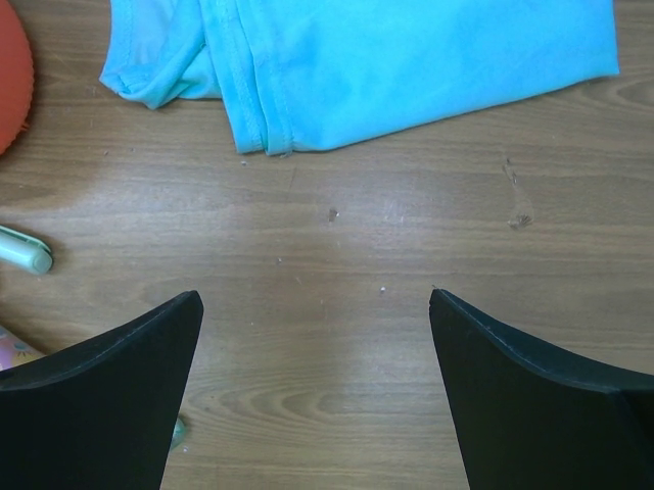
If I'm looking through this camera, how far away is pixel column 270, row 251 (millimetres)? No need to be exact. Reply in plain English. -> Along the camera's viewing axis, pixel column 270, row 251 is 264 millimetres out.
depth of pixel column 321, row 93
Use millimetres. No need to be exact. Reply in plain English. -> The range from the camera to pixel column 321, row 93 is 247 millimetres.
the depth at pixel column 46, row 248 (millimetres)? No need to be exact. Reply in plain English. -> The camera's distance to pixel column 46, row 248 comes out to 252 millimetres.
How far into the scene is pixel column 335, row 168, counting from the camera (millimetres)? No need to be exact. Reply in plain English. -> The z-distance from the camera to pixel column 335, row 168 is 264 millimetres.
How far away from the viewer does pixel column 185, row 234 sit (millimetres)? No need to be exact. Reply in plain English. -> By my estimate, pixel column 185, row 234 is 263 millimetres from the camera.
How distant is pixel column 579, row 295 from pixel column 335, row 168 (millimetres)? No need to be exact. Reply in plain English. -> The 3D distance between pixel column 335, row 168 and pixel column 579, row 295 comes to 185 millimetres.
